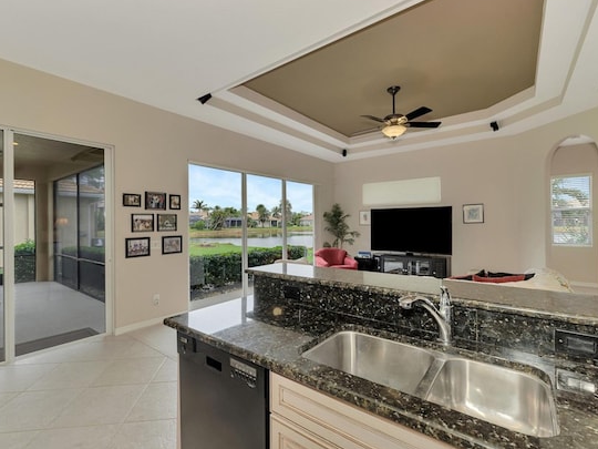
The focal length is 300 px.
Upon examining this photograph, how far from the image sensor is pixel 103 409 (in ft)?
6.97

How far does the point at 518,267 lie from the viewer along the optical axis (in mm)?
5445

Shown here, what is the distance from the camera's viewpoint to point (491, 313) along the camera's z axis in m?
1.24

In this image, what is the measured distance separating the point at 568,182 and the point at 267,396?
7.93 metres

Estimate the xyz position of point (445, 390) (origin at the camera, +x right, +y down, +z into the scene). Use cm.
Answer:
(55, 63, 116)

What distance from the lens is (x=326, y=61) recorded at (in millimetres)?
3459

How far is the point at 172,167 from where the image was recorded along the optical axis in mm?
4061

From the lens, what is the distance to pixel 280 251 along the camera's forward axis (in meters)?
6.18

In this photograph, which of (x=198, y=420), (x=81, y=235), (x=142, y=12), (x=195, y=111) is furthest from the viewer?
(x=195, y=111)

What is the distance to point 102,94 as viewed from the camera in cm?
336

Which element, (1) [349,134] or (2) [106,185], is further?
(1) [349,134]

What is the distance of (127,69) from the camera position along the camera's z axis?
297 centimetres

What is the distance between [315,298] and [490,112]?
5.16 meters

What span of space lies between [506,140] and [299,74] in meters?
4.12

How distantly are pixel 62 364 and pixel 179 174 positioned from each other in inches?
101

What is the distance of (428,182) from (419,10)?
4.18 meters

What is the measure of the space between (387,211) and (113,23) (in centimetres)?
564

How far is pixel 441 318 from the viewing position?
1.27m

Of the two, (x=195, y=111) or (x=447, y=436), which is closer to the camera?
(x=447, y=436)

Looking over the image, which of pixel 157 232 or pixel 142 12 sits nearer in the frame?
pixel 142 12

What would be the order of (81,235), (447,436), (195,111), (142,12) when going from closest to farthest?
(447,436) → (142,12) → (81,235) → (195,111)

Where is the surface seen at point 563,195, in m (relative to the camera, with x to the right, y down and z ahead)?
(5.48, -0.60, 6.52)

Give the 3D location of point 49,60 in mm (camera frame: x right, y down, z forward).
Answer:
(-2415, -1582, 2746)
